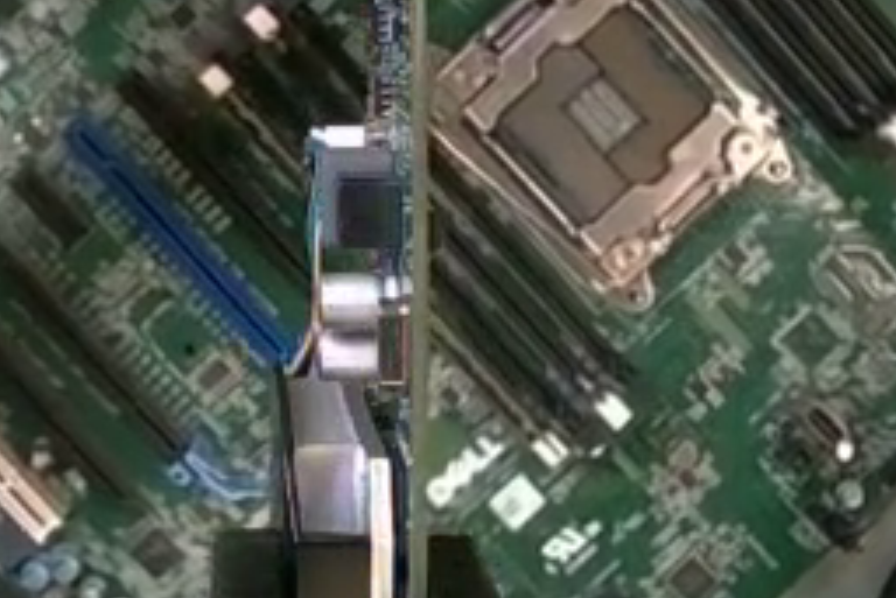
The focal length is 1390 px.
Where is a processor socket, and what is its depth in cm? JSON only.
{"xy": [593, 110], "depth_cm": 40.1}
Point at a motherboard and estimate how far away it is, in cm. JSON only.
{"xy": [750, 243], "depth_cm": 40.5}
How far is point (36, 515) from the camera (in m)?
0.387
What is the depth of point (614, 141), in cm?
40.1
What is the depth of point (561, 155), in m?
0.401
